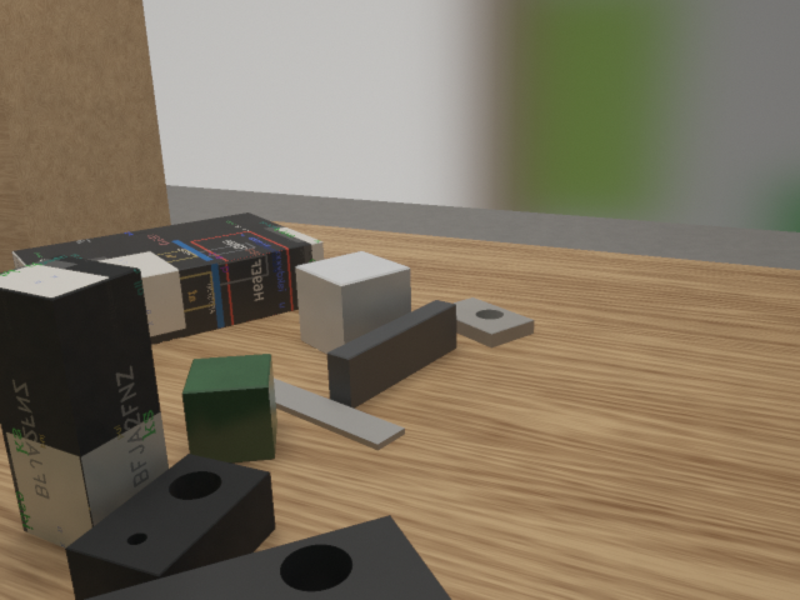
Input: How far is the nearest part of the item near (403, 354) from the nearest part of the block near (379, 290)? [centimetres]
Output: approximately 1.4 cm
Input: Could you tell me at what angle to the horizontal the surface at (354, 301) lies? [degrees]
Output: approximately 90°
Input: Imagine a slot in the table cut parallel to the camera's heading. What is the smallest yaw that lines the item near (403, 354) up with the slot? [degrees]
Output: approximately 38°
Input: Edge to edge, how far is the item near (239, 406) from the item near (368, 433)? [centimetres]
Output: approximately 1.1 cm
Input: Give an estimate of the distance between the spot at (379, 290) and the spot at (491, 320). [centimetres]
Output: approximately 9.4 cm
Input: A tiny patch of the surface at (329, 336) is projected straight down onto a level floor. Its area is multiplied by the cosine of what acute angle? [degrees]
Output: approximately 90°
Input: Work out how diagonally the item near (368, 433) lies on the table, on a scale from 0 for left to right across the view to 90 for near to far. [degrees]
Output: approximately 40°
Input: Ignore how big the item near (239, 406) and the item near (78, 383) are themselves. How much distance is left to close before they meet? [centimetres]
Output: approximately 3.4 cm
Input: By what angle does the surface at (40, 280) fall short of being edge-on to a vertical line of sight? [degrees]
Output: approximately 90°
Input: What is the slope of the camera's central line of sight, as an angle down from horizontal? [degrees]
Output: approximately 19°
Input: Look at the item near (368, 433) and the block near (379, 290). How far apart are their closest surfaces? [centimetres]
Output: approximately 4.8 cm
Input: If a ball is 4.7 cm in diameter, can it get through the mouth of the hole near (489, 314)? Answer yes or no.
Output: no
